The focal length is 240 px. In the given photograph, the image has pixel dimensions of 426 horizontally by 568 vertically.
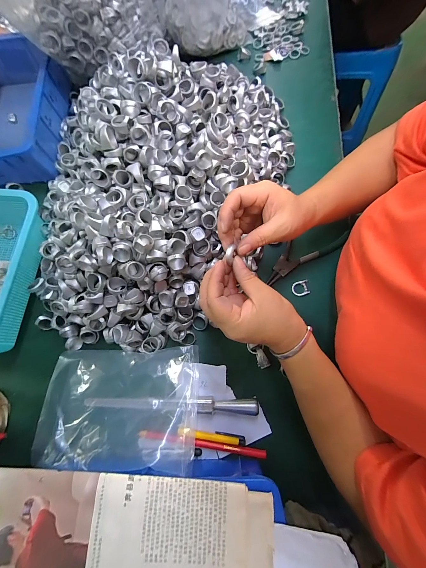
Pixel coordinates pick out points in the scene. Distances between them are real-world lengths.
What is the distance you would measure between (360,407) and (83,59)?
66.1 centimetres

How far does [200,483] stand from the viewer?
22.0cm

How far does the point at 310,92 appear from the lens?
0.466 m

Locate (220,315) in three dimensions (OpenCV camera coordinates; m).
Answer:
(0.007, 0.031, 0.235)

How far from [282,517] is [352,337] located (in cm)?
18.6

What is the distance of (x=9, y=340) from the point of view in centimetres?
35.4

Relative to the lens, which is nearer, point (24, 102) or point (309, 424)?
point (309, 424)

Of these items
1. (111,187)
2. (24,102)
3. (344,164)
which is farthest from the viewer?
(24,102)

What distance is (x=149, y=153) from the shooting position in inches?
13.28

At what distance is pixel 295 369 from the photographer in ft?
0.849

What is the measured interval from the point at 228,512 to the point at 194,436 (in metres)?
0.108

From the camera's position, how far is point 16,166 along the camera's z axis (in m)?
0.416

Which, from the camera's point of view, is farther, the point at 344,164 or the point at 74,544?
the point at 344,164

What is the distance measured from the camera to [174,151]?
0.350 m

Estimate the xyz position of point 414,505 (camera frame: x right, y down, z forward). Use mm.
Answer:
(145, 160, 172)

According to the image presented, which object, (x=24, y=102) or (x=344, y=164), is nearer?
(x=344, y=164)

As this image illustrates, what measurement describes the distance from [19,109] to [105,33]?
262 mm

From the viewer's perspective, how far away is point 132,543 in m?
0.210

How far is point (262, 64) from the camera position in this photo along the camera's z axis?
1.571ft

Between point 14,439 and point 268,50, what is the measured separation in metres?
0.828

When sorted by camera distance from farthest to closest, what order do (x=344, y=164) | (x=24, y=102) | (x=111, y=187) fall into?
(x=24, y=102) > (x=111, y=187) > (x=344, y=164)

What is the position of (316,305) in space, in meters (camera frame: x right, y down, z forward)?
(0.155, 0.031, 0.354)

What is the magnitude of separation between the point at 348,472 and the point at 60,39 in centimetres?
71.2
